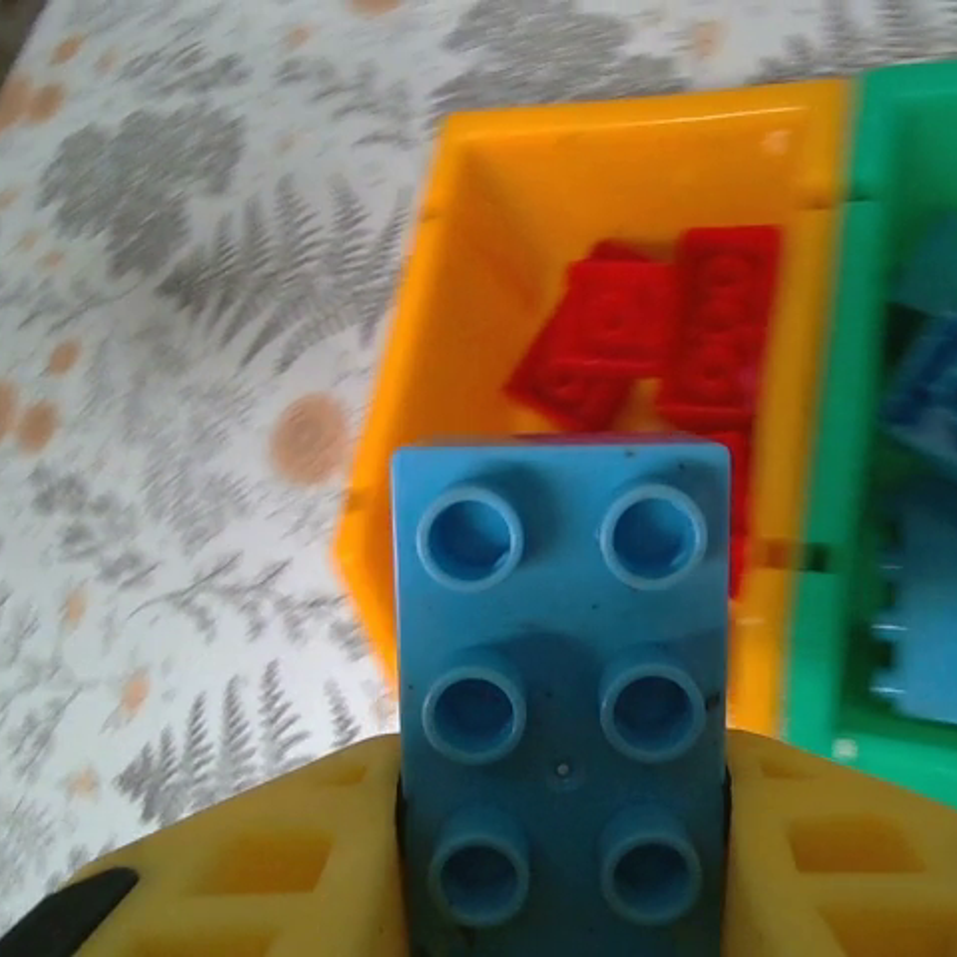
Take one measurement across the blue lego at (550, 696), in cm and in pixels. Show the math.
Actual span ≈ 3.0 cm
Edge pixels: (401, 696), (722, 696)
Span in pixels = 722 - 401 = 321 px
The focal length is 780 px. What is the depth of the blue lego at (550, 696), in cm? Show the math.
Depth = focal length · actual span / span in pixels = 780 · 3.0 / 321 = 7.3 cm
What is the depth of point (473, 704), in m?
0.075
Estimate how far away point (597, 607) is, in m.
0.073
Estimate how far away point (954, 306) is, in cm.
21.3
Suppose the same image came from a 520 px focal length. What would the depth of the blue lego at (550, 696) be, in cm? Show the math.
Depth = focal length · actual span / span in pixels = 520 · 3.0 / 321 = 4.9 cm
